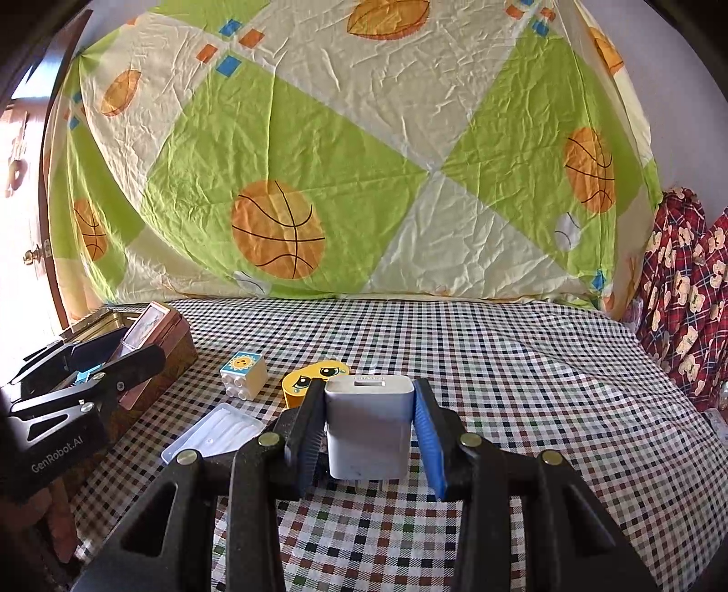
Out of the white charger at [367, 426] and pixel [430, 317], the one further from the camera is pixel [430, 317].
Out of pixel [254, 323] and the checkered bench at [523, 364], the one further from the camera is pixel [254, 323].
Out of pixel [457, 232] and pixel [318, 385], the one further from the camera is pixel [457, 232].
Out of pixel [156, 413] and pixel [401, 521], the one further from the camera is pixel [156, 413].
The distance from the camera to pixel [386, 247] is forty-one centimetres.
The real-world distance between the checkered bench at [523, 364] and the white charger at [367, 426] is approximately twenty-five centimetres.
The 3D distance between pixel [254, 323] and pixel [430, 317] comes to twenty-six centimetres.
